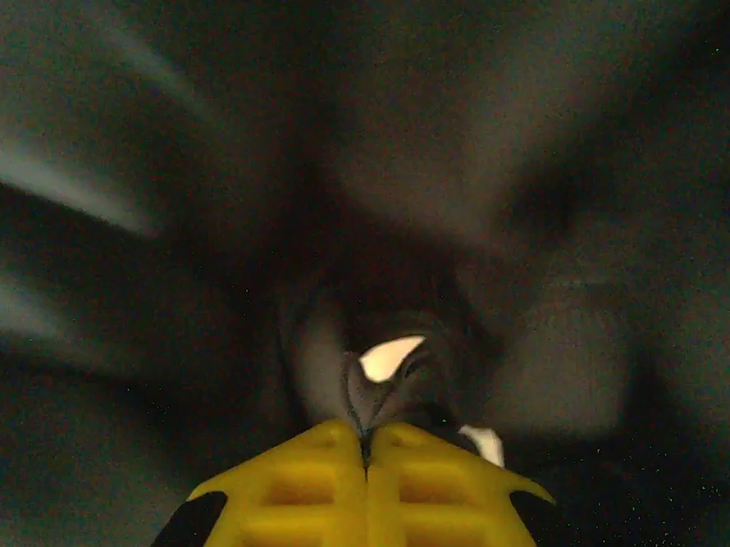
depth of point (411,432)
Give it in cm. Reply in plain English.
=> Roughly 8.2 centimeters.
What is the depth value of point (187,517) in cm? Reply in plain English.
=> Estimated at 5.9 centimeters.
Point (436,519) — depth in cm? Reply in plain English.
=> It's 5.8 centimeters away.
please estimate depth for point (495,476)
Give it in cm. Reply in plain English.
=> 6.7 centimeters or so.
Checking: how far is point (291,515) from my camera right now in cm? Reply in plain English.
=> 5.9 centimeters.
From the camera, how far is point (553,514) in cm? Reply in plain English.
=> 5.8 centimeters or so.
